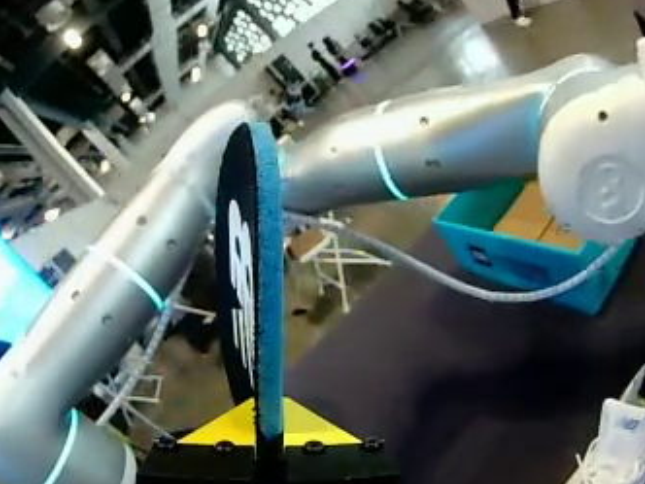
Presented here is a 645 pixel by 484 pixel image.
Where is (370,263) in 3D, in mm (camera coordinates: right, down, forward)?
(340, 150, 2898)

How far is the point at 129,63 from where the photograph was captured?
7.092 m

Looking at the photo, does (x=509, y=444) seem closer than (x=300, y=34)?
Yes

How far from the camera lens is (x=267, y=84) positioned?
301.16 inches

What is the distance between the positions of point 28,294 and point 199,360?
82.38 inches

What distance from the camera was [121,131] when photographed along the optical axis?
736.4 centimetres

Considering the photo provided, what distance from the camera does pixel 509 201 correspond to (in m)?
0.902

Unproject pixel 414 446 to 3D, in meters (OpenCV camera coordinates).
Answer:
(0.162, 0.336, 0.612)

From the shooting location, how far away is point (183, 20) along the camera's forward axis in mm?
7123

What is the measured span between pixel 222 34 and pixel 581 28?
6.624 meters

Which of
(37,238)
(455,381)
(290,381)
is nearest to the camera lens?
(455,381)

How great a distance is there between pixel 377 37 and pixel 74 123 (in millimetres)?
6241

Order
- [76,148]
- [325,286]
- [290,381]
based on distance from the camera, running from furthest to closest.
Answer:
[76,148] → [325,286] → [290,381]

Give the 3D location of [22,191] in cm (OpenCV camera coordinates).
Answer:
(-584.8, -104.7, 643.4)

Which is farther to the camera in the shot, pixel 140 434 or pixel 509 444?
pixel 140 434

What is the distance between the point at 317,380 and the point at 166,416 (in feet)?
8.869

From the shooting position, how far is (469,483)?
49.3 cm

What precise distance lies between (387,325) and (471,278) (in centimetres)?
21.7

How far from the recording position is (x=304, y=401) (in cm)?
89.3

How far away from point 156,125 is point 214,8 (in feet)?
8.996

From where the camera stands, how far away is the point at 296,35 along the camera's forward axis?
7449 mm

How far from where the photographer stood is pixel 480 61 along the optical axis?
4408 millimetres

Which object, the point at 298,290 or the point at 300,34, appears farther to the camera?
the point at 300,34
